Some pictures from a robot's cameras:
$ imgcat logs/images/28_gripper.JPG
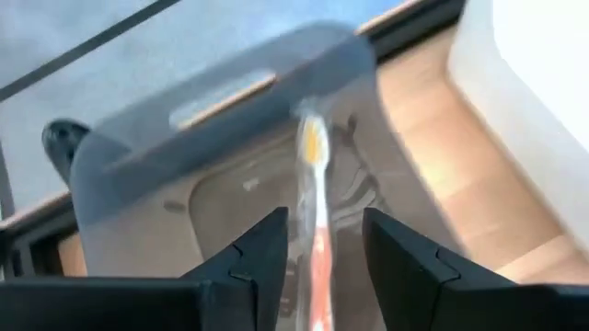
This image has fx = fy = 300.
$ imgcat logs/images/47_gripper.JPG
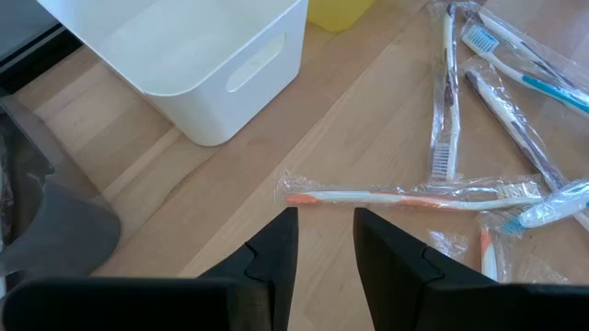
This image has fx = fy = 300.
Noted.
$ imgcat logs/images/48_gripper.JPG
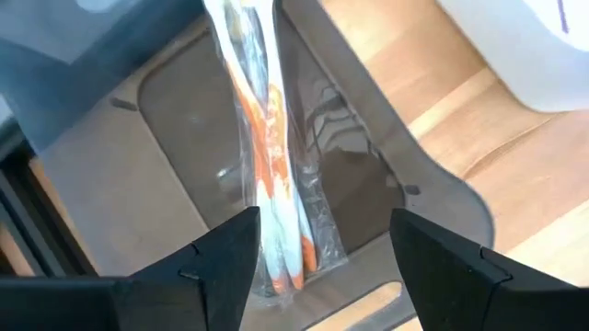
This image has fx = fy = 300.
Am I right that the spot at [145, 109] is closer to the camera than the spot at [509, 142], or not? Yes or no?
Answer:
no
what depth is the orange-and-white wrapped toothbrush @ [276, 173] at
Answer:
0.153 m
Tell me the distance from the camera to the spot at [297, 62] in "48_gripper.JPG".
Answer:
0.193 m
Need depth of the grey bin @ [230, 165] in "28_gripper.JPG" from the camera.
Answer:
0.202 m
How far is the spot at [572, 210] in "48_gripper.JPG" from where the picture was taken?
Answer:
0.167 m
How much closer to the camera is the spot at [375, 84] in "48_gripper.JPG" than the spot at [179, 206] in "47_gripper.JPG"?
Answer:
0.041 m
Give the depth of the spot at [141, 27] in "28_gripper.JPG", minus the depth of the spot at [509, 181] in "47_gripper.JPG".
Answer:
1.133 m
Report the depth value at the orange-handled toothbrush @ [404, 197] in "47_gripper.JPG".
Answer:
0.216 m
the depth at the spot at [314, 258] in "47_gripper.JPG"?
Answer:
0.207 m
